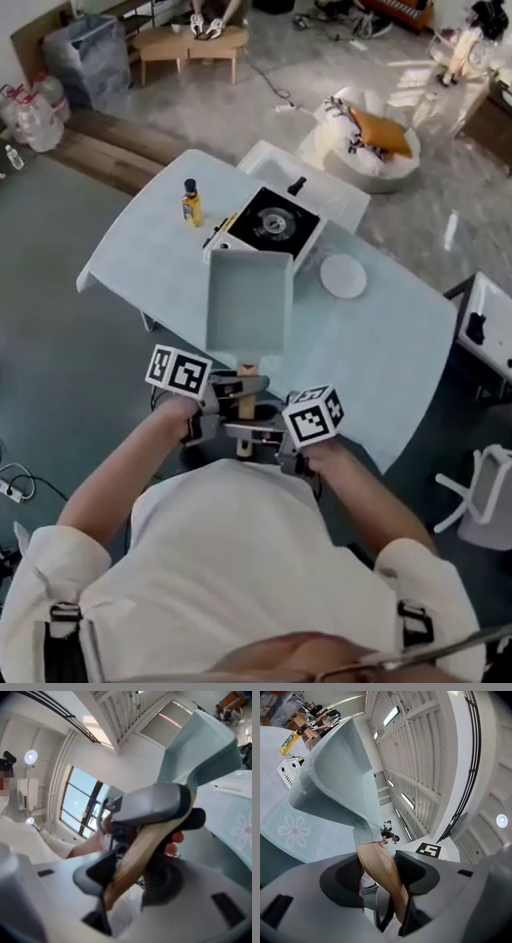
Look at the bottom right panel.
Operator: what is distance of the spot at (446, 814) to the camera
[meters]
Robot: 1.52 m
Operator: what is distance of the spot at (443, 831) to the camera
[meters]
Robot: 2.22 m
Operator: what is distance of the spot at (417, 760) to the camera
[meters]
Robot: 1.86 m
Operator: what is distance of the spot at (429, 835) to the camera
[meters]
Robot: 2.49 m
